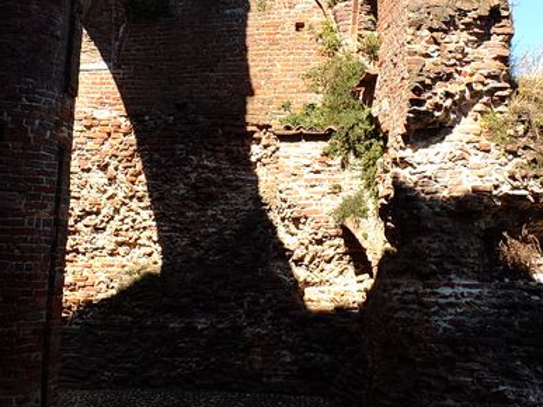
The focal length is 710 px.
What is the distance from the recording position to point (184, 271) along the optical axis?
11.6 meters

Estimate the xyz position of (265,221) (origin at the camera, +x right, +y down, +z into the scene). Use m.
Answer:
(-0.09, 0.27, 11.69)

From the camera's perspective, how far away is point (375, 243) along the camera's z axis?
10.4m

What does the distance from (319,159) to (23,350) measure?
6361 millimetres

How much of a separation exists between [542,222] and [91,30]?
8198 mm

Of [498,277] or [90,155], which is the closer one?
[498,277]

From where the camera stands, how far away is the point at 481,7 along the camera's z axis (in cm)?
896

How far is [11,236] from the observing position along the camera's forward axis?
6.50m

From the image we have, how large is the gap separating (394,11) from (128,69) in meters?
5.00

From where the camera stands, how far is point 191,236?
11.8 metres

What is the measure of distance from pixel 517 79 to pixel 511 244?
2.26 metres

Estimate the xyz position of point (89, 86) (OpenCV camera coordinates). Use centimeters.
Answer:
(-321, -206, 1232)

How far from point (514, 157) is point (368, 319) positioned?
302 cm

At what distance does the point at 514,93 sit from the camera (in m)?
9.10

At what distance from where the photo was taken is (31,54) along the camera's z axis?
263 inches

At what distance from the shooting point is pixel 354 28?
12.0m

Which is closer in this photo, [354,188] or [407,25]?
[407,25]

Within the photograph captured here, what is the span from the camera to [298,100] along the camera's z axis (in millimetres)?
12092

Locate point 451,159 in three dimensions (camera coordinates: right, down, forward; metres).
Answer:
(2.21, -0.56, 8.85)

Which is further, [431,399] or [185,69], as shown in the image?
[185,69]

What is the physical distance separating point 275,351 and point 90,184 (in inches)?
161
